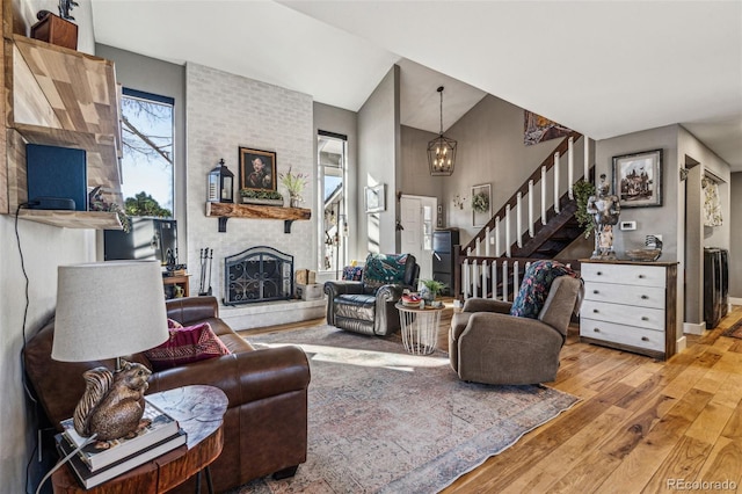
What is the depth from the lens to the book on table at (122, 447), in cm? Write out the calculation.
Edges: (82, 460), (173, 418)
Actual span across the view ≈ 28.0 cm
Span in pixels = √((173 − 82)² + (460 − 418)²) = 100 px
Focal length ≈ 350 px
Distance from the camera = focal length × actual span / span in pixels = 350 × 28.0 / 100 = 98.0 cm
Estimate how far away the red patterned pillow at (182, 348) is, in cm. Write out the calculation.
Edges: (145, 355), (219, 338)
Actual span across the view ≈ 34.4 cm
Span in pixels = √((219 − 145)² + (355 − 338)²) = 76 px
Distance from the camera = focal length × actual span / span in pixels = 350 × 34.4 / 76 = 158.4 cm
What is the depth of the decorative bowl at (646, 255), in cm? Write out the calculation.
Edges: (626, 254), (661, 254)
Actual span across the view ≈ 36.5 cm
Span in pixels = 661 − 626 = 35 px
Distance from the camera = focal length × actual span / span in pixels = 350 × 36.5 / 35 = 365.0 cm
